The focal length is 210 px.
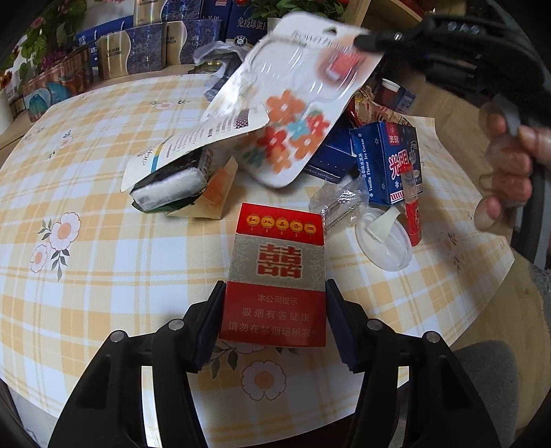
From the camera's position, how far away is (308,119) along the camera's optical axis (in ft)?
0.52

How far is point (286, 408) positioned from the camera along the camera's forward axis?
92 mm

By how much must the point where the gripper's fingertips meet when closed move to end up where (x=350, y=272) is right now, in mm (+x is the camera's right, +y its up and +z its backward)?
(60, 1, -26)

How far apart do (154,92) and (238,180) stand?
27.4cm

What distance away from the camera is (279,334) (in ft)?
0.32

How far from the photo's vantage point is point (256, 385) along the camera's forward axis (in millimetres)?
99

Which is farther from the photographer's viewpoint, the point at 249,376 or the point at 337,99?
the point at 337,99

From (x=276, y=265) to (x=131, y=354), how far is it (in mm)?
87

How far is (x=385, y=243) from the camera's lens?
0.17 metres

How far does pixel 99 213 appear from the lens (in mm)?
132

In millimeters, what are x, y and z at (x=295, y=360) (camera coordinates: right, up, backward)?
(13, -81, -112)

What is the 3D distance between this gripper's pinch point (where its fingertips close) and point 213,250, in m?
0.05

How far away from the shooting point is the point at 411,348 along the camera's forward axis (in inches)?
2.43

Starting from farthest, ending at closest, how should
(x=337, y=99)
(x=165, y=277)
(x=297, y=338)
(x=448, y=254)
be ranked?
(x=448, y=254), (x=337, y=99), (x=165, y=277), (x=297, y=338)

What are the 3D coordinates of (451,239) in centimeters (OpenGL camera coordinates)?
(25.3, -1.5, -22.3)

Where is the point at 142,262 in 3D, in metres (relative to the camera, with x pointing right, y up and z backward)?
(-0.090, -0.022, -0.123)

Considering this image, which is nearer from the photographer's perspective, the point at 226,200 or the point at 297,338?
the point at 297,338

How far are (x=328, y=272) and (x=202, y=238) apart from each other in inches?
3.73

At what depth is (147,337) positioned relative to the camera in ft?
0.23

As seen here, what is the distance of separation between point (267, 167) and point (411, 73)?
87.3 cm

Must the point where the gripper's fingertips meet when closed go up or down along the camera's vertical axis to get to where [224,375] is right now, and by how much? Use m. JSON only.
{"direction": "down", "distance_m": 0.049}

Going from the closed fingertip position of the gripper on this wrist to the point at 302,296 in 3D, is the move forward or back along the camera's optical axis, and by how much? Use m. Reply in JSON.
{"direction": "back", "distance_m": 0.021}

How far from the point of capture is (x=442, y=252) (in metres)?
0.20

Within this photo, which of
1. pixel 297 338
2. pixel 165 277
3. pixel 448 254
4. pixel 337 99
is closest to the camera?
pixel 297 338

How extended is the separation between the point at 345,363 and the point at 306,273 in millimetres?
57
